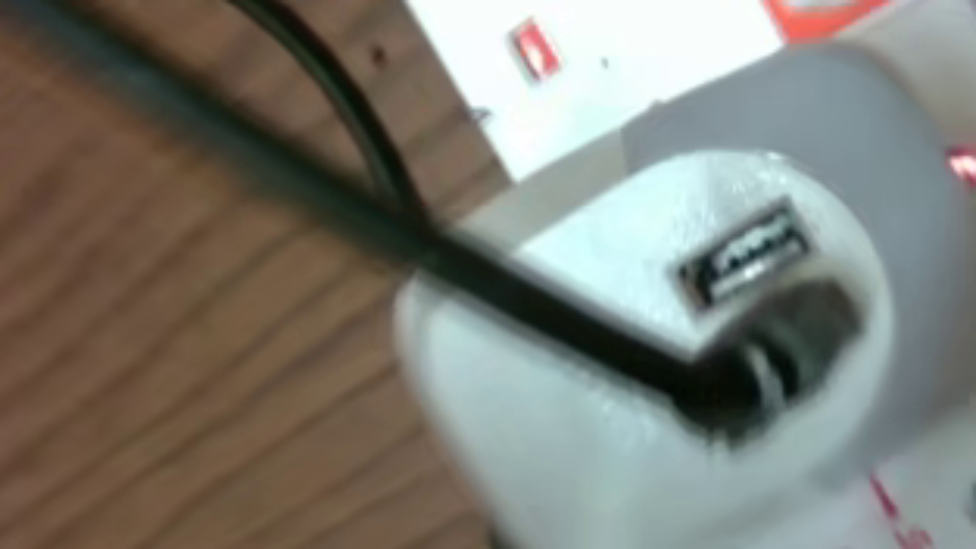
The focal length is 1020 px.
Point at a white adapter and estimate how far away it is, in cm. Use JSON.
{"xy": [768, 194], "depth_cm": 10.1}
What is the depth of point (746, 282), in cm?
10.4
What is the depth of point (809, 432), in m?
0.106
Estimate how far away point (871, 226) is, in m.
0.099
